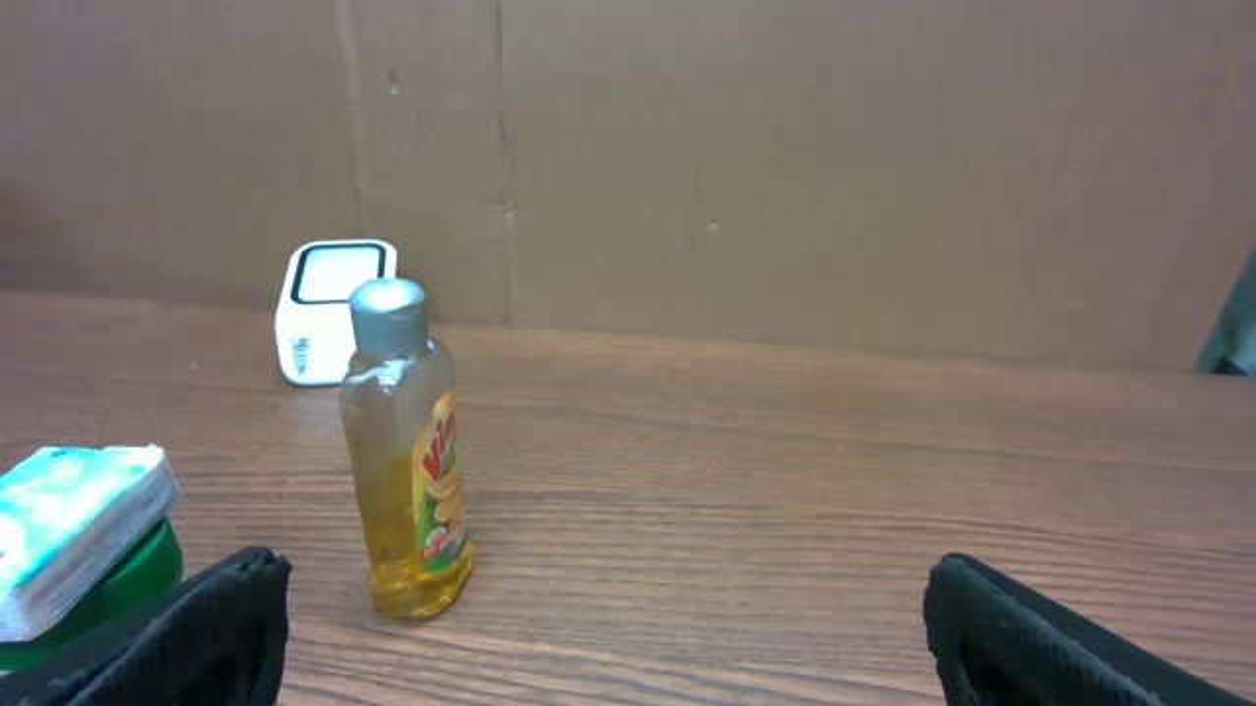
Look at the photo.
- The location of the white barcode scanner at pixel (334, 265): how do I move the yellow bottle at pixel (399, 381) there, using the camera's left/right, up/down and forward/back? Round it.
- 15 cm left, then 9 cm up, then 28 cm forward
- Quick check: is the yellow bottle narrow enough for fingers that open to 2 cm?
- nope
